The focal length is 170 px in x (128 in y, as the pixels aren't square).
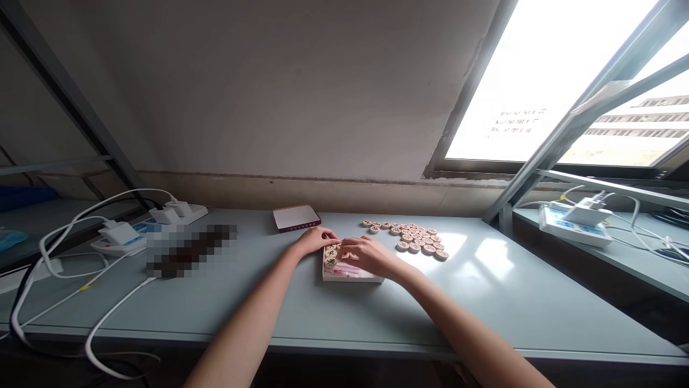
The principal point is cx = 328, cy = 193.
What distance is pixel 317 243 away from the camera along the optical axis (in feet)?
1.182

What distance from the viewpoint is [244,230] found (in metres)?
0.461

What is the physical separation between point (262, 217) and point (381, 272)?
387mm

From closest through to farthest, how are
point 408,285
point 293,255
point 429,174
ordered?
point 408,285 → point 293,255 → point 429,174

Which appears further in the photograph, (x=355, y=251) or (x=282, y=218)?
(x=282, y=218)

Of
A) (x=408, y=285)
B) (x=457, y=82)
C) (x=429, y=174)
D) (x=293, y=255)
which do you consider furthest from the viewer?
(x=429, y=174)

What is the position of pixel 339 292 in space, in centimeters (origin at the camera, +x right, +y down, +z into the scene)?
(2.0, 23.7, 30.3)

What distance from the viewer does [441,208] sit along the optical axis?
605 millimetres

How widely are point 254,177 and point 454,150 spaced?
20.928 ft

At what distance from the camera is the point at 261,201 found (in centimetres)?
65.3

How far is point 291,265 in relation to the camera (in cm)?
30.6

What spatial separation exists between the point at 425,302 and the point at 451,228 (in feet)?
1.620

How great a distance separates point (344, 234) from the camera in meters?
0.447

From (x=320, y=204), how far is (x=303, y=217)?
15.9cm

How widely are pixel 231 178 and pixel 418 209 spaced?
2.265ft

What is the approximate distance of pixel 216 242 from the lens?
0.437 meters

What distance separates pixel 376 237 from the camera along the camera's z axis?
17.83 inches

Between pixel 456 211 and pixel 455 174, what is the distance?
17.5 cm

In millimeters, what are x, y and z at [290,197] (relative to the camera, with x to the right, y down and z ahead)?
(-142, 21, 633)

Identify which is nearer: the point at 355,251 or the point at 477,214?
the point at 355,251

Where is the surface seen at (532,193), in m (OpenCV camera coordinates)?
(0.696, -0.002, 0.572)

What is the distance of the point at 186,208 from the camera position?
0.478 meters

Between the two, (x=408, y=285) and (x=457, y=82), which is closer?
(x=408, y=285)
